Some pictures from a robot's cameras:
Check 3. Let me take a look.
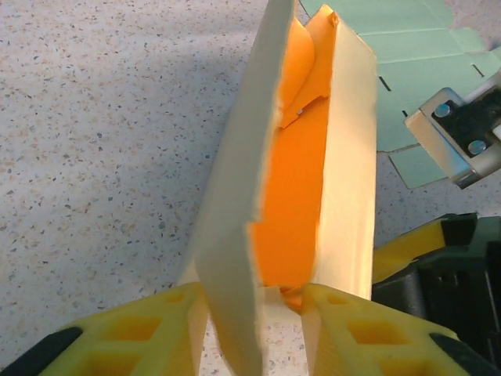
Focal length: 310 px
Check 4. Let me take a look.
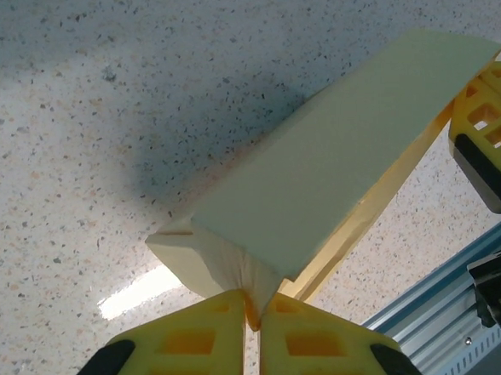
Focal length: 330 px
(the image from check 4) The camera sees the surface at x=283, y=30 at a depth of 9.1 inches.
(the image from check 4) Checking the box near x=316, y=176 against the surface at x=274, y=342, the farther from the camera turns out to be the box near x=316, y=176.
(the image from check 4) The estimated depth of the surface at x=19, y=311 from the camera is 7.8 inches.
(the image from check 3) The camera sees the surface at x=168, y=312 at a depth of 2.8 inches.
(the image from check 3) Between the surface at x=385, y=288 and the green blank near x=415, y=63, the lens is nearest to the surface at x=385, y=288.
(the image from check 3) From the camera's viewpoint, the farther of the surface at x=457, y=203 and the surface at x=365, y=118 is the surface at x=457, y=203.
